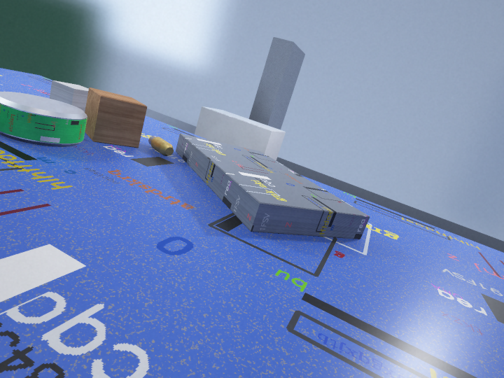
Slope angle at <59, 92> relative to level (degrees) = 90
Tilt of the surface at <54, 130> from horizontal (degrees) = 90
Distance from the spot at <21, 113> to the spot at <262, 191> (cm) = 23.5
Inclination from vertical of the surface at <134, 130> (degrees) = 0
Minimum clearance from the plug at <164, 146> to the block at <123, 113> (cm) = 1.9
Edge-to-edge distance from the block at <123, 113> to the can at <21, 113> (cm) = 1.2
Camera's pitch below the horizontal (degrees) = 15
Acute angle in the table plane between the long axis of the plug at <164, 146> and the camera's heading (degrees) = 46
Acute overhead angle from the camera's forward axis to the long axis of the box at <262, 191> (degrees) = 33
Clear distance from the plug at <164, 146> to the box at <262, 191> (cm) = 1.5
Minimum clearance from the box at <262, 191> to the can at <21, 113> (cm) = 12.1
